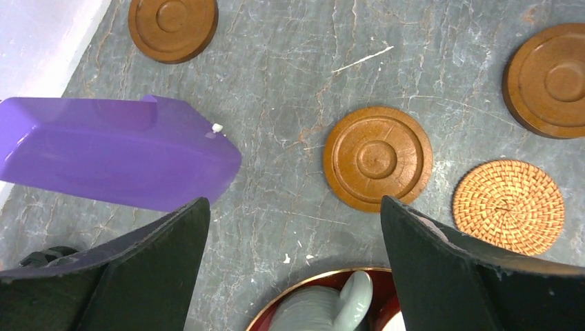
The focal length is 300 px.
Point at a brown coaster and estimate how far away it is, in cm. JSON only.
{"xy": [379, 151], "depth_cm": 31.0}
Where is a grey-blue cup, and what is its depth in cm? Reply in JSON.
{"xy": [317, 309], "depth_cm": 26.3}
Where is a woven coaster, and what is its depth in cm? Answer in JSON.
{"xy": [508, 207], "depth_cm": 28.9}
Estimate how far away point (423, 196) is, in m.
0.307
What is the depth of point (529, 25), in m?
0.296
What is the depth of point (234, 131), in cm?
34.0
